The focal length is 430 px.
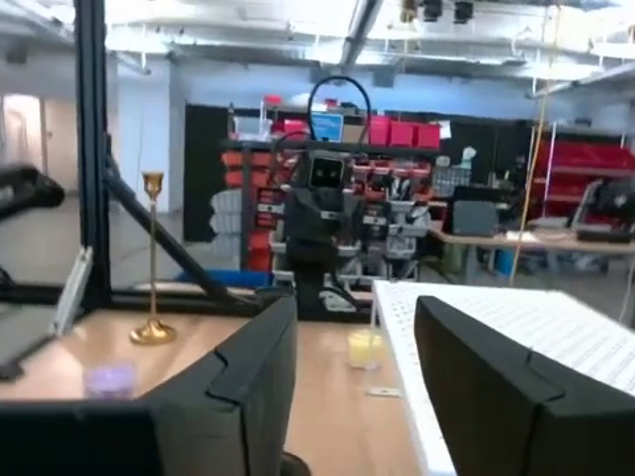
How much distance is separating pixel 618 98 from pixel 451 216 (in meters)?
3.29

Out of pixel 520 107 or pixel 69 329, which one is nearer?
pixel 69 329

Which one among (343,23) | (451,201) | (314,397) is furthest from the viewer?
(343,23)

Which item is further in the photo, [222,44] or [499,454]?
[222,44]

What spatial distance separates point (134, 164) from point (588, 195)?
4.27m

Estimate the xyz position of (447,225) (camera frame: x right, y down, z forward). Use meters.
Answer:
(0.708, -0.068, 2.336)

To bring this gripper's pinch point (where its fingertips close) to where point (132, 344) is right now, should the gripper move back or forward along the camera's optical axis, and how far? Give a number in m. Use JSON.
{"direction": "forward", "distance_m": 0.496}

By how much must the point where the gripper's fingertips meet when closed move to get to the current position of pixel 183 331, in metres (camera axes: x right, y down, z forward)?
(-0.219, 0.126, 0.554)

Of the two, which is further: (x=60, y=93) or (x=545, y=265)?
(x=60, y=93)

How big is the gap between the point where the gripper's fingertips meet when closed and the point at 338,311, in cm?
64.0

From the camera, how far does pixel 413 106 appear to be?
4568 millimetres

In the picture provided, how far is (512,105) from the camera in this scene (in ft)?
15.05

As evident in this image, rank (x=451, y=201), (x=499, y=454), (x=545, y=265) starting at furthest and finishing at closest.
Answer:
(x=545, y=265) > (x=451, y=201) > (x=499, y=454)

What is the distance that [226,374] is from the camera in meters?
0.07

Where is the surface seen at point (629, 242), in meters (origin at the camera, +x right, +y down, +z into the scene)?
(1.676, 0.025, 2.295)

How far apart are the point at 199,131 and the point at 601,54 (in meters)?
4.01

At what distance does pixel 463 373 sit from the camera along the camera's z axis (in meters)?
0.08

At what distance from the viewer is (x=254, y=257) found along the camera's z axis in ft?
9.28

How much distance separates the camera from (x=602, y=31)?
388.3cm

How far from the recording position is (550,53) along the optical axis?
411.8 cm

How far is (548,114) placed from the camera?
4.43m

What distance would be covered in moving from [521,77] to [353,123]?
3167 mm

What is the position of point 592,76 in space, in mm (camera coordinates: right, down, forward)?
(2763, -1633, 4301)

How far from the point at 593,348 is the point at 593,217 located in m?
3.55

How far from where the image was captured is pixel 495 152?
448.9cm

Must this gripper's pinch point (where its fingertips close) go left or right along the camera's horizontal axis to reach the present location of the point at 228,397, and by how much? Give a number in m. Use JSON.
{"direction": "left", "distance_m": 0.022}

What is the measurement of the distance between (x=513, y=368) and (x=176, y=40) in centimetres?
501.0
